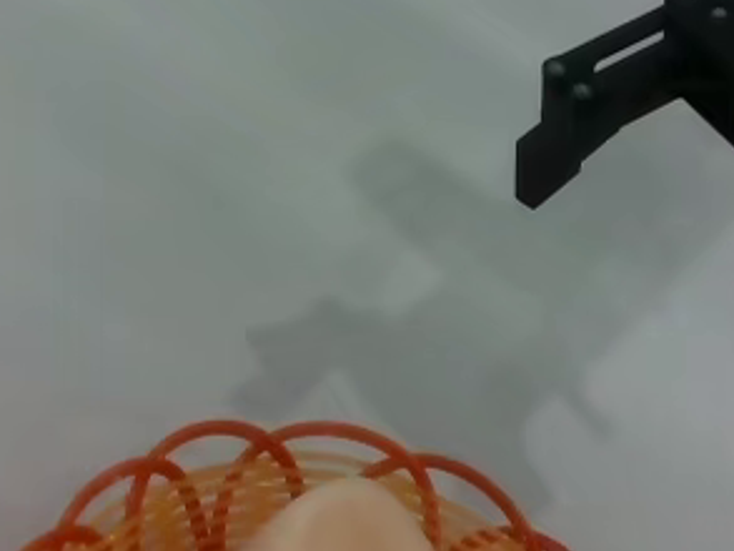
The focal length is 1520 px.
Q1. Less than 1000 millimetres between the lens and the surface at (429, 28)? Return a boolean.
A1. True

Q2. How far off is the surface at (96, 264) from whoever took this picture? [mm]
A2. 466

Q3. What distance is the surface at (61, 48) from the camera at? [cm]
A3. 55

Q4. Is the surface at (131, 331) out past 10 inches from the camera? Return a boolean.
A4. True

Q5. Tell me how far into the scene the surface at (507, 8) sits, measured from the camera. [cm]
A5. 73

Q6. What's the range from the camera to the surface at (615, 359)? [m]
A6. 0.54

